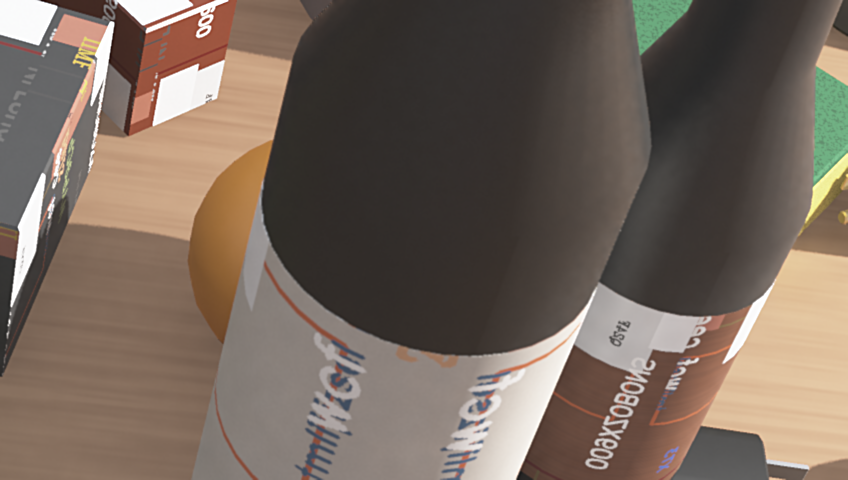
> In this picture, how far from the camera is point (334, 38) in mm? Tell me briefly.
Around 396 mm.
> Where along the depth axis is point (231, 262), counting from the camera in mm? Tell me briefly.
Estimated at 557 mm.
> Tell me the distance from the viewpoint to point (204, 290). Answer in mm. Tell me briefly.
Close to 569 mm.
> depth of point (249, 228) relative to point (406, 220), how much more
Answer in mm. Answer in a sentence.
My estimate is 167 mm.
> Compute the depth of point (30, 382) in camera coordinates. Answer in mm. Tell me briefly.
575 mm, roughly.
